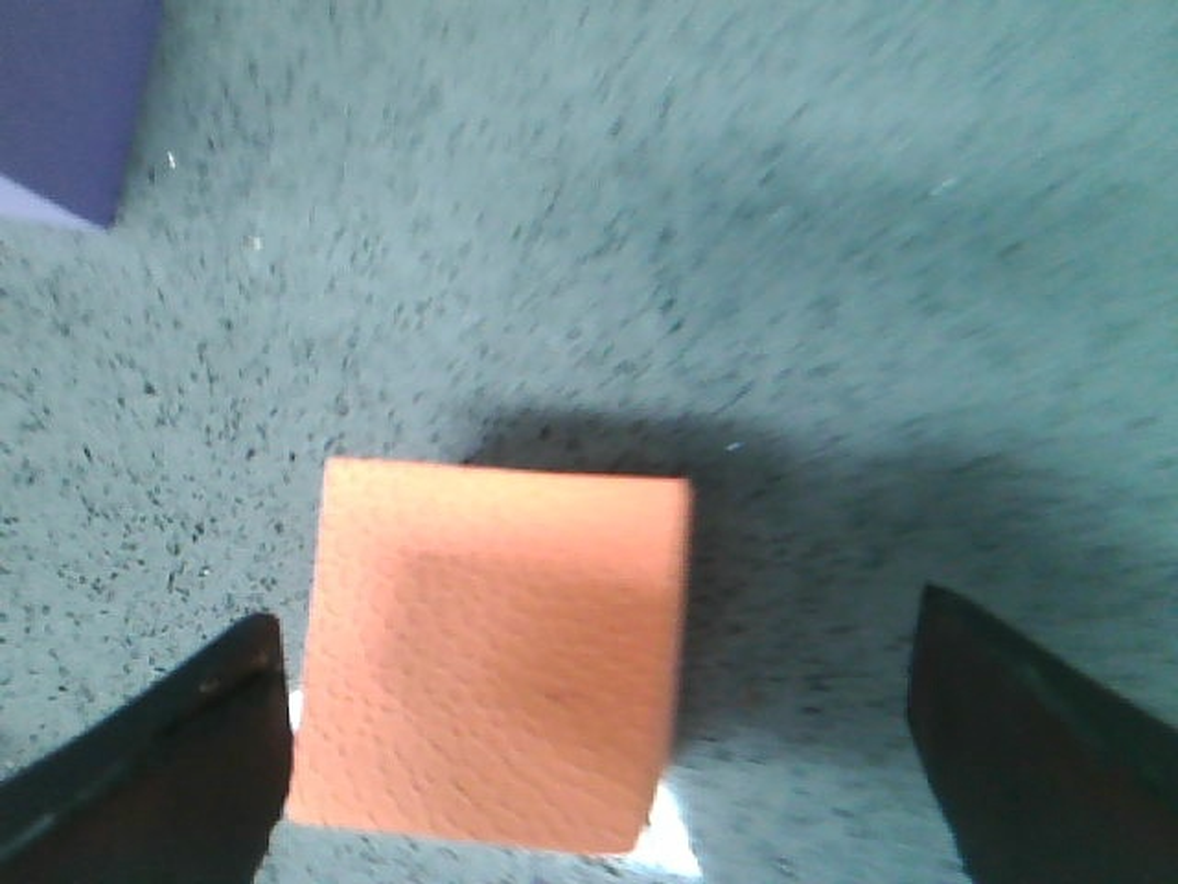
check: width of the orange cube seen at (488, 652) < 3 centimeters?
Nope
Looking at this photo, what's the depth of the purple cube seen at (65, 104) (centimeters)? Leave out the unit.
20
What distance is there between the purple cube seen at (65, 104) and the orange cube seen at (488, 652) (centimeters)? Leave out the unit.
16
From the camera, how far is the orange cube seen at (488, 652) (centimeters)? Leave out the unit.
14
